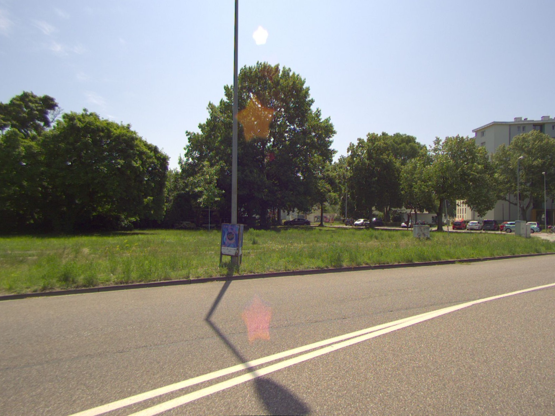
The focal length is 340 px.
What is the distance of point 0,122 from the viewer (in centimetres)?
2404

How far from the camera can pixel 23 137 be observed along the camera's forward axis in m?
24.4

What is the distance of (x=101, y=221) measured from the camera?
37.6 m

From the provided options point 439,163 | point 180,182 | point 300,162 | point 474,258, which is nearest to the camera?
point 474,258

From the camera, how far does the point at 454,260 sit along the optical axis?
13308 mm

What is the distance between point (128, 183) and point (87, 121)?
537cm

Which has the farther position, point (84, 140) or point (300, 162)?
point (300, 162)

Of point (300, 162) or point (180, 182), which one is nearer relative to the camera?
point (180, 182)

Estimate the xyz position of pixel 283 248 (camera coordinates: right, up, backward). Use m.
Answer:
(0.21, -1.36, -11.84)

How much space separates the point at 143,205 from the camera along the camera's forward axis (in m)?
29.6

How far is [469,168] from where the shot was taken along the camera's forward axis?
1559 inches

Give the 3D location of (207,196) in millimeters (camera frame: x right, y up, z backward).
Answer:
(-7061, 1089, -34526)

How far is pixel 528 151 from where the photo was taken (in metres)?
64.8

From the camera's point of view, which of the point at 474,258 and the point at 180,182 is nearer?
the point at 474,258

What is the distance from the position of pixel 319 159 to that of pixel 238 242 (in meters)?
41.6

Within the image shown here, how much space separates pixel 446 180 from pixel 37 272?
40327 millimetres

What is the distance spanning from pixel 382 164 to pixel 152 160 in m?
33.1

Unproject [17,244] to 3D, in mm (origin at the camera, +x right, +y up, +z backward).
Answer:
(-11052, -1490, -14277)

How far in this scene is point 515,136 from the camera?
6551 centimetres

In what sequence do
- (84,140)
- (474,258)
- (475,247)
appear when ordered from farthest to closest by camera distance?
(84,140) > (475,247) > (474,258)

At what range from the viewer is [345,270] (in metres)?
10.1

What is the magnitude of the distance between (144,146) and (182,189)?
47.9ft

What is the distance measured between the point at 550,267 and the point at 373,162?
40.3m
